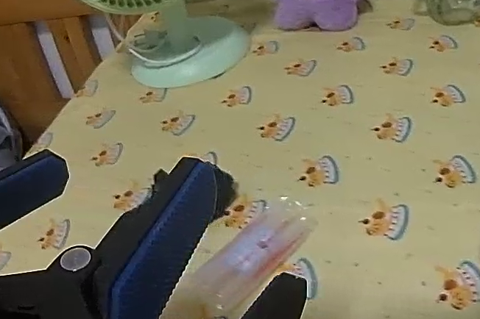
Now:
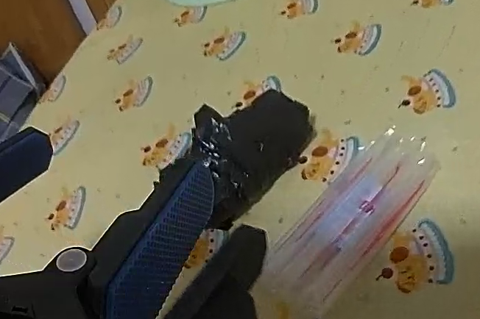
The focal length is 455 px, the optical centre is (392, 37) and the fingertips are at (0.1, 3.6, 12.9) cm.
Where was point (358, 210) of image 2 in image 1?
[256, 247]
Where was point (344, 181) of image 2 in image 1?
[250, 228]
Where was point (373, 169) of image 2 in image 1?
[269, 221]
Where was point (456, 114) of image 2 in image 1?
[337, 189]
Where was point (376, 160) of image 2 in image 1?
[272, 215]
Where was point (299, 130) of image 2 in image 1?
[226, 192]
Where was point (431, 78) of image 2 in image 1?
[324, 161]
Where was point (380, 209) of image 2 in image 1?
[271, 247]
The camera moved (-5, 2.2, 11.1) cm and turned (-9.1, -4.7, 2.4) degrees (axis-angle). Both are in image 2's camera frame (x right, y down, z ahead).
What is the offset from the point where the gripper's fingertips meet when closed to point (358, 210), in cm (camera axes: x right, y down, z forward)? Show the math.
Same point in image 1: (256, 247)
Lens distortion: too large to triangulate
Depth by eye ≈ 20.9 cm
Right of the camera ≈ -1.7 cm
Down from the camera ≈ 8.4 cm
From the fingertips = (right, down, depth) - fingertips = (-1.7, 8.4, 20.9) - (0.1, 3.6, 12.9) = (-1.8, 4.8, 8.0) cm
Would closing now pinch that exact spot? no
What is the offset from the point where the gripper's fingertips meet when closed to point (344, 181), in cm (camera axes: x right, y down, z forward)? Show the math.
Same point in image 1: (250, 228)
Lens distortion: too large to triangulate
Depth by eye ≈ 22.4 cm
Right of the camera ≈ -2.4 cm
Down from the camera ≈ 7.3 cm
From the fingertips = (right, down, depth) - fingertips = (-2.4, 7.3, 22.4) - (0.1, 3.6, 12.9) = (-2.5, 3.7, 9.5) cm
Would closing now pinch that exact spot? no
